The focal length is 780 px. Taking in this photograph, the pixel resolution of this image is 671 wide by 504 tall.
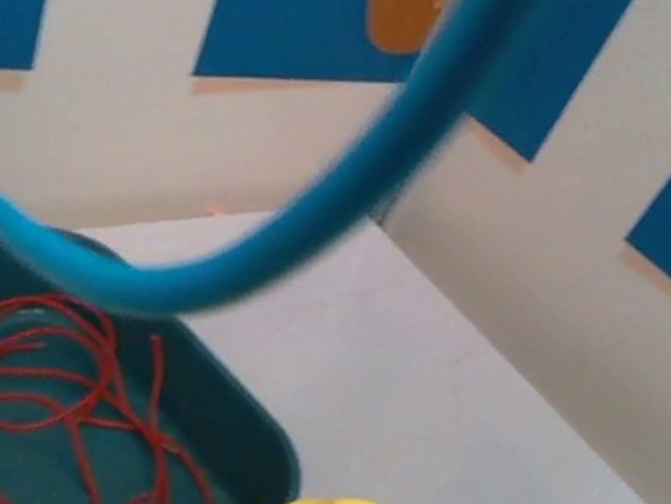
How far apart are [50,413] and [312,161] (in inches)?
15.04

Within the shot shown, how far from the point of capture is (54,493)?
415mm

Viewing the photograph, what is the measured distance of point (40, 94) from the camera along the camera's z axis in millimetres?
522

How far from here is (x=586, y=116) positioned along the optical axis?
68.1 centimetres

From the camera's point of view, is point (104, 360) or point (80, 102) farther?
point (80, 102)

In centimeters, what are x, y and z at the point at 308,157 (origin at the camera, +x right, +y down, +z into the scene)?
(-2.6, -9.0, 74.6)

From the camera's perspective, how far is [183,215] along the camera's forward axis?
2.266ft

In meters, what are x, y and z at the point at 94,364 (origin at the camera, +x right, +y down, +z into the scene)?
(-0.152, 0.071, 0.489)

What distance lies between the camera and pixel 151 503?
0.430 meters

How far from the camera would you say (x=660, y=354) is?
65.3 cm

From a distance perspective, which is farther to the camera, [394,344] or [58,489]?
[394,344]

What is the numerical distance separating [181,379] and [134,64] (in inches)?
9.19

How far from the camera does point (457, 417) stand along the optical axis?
601mm

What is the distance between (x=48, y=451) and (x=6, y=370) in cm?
5.9

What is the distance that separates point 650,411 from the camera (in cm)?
66.3

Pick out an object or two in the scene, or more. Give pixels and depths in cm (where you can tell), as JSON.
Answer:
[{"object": "teal tray", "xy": [249, 421], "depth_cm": 43.8}, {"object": "blue cable", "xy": [278, 243]}]

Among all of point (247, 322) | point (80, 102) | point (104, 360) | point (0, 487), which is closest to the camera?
point (0, 487)

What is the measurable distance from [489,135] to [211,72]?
0.935 ft
